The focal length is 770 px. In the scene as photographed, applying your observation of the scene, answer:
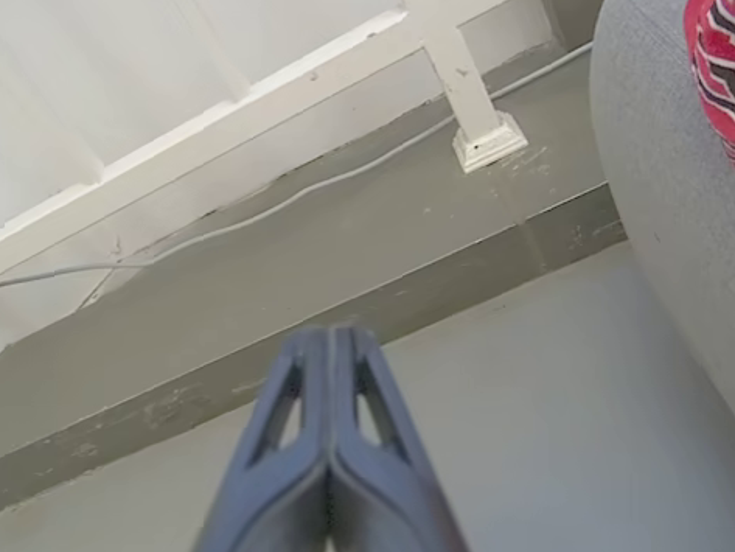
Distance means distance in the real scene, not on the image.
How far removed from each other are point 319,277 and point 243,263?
143 mm

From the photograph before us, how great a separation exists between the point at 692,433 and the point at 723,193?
30.4cm

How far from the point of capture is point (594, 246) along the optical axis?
771 mm

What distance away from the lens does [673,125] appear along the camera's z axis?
38.7cm

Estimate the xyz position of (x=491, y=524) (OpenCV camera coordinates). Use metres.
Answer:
(0.099, 0.198, 0.612)

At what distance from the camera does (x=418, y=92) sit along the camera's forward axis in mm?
1035

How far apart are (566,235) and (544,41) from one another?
376 mm

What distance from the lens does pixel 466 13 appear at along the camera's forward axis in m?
0.76

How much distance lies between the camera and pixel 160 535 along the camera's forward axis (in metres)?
0.76

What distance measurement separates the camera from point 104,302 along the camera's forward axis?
3.402 ft

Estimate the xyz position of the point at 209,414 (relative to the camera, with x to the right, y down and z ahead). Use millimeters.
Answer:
(-181, 158, 853)

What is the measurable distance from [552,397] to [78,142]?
561 millimetres

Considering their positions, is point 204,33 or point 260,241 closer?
point 204,33

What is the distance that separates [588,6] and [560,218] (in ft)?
1.16

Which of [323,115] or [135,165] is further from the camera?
[323,115]

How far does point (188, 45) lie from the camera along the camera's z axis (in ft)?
3.26

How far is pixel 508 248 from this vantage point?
2.505 ft

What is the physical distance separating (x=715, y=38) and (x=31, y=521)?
0.88 metres

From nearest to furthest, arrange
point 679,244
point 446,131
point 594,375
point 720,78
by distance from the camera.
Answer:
point 720,78, point 679,244, point 594,375, point 446,131

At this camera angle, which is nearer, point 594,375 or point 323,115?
point 594,375

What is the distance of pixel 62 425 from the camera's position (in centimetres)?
85.7

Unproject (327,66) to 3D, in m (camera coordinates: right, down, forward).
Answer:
(-0.041, -0.214, 0.775)

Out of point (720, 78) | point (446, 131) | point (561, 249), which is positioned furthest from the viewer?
point (446, 131)
